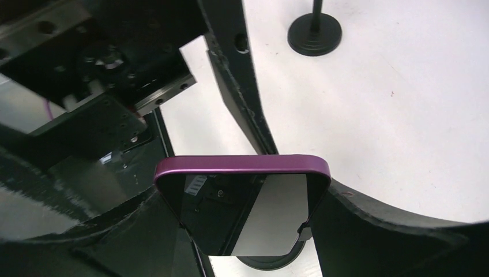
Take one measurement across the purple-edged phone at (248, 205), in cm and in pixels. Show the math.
Real size ≈ 6.7 cm
Opposite edges: (168, 206), (317, 205)
Apparent size = √((317 − 168)² + (206 − 205)²) = 149 px
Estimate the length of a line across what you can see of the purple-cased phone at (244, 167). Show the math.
Real size ≈ 6.4 cm
Opposite edges: (156, 172), (327, 163)
Apparent size = √((327 − 156)² + (172 − 163)²) = 171 px
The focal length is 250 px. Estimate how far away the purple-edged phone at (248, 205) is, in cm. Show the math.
Depth = focal length × real size / apparent size = 250 × 6.7 / 149 = 11.2 cm
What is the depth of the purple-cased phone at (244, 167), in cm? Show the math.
Depth = focal length × real size / apparent size = 250 × 6.4 / 171 = 9.4 cm
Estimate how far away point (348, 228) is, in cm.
8.5
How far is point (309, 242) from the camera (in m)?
0.368
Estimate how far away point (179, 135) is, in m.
0.479
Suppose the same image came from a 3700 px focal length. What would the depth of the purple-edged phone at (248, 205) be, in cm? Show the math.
Depth = focal length × real size / apparent size = 3700 × 6.7 / 149 = 166.4 cm
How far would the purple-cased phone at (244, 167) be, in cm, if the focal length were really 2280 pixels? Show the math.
Depth = focal length × real size / apparent size = 2280 × 6.4 / 171 = 85.3 cm
